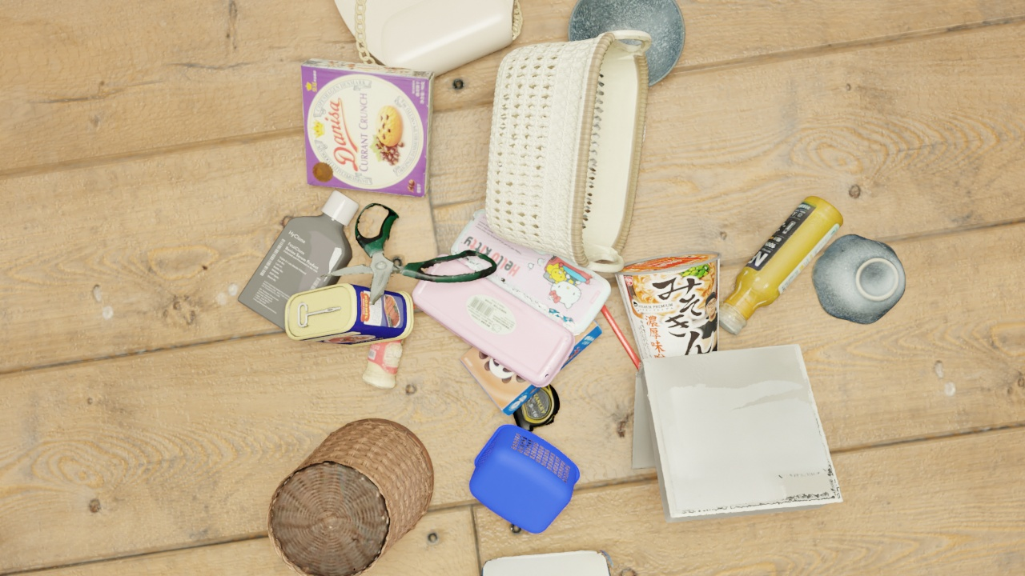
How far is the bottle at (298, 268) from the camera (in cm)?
88.7
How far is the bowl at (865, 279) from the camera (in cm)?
87.5
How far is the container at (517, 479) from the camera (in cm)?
85.6
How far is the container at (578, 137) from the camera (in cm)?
79.6
